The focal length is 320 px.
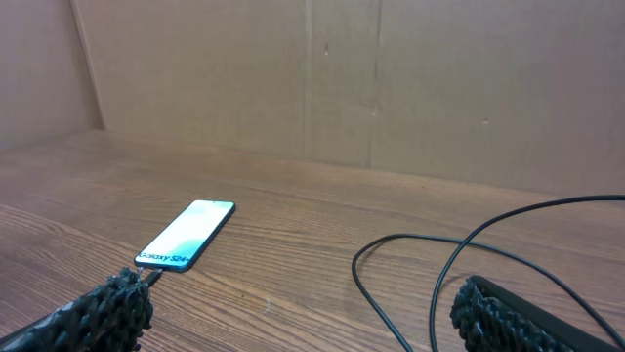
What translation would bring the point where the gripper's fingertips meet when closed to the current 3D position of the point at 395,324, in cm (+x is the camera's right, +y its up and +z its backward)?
(8.3, -10.9, -20.8)

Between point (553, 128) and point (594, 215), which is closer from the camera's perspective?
point (594, 215)

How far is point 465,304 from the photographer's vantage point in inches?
3.73

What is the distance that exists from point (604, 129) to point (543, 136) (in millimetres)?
74

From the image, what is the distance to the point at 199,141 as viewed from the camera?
0.81 meters

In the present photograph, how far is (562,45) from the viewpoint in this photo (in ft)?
1.50

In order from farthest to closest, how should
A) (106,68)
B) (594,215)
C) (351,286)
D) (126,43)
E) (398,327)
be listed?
(106,68) > (126,43) > (594,215) > (351,286) > (398,327)

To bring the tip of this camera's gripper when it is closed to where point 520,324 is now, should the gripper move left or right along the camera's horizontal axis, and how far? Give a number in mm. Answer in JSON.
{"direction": "right", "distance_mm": 48}

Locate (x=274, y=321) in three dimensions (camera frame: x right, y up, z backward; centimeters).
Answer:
(-3.4, -14.4, -31.1)

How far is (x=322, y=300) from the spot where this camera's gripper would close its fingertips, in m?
0.26

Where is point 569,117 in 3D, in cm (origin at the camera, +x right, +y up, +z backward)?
(40.0, 8.7, -48.2)

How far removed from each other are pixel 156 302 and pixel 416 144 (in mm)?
484

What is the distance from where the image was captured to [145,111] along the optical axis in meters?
0.86

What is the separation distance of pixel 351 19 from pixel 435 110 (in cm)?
22.2

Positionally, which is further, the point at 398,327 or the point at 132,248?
the point at 132,248

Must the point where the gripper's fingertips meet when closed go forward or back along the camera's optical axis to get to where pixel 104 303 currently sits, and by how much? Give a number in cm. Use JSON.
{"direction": "back", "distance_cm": 2.1}

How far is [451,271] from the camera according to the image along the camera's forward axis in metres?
0.37

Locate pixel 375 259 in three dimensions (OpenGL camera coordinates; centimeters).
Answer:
(8.1, -10.5, -39.0)

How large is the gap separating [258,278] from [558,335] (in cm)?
33.5

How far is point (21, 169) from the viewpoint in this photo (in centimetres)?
70.3

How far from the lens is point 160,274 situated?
1.236 feet

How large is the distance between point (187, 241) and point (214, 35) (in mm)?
474

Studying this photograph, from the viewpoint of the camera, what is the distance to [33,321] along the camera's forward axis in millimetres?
320

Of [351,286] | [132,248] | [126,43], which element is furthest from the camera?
[126,43]

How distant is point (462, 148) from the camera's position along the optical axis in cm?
56.0

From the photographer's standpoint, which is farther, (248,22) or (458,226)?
(248,22)

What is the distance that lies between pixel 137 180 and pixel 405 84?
0.55 m
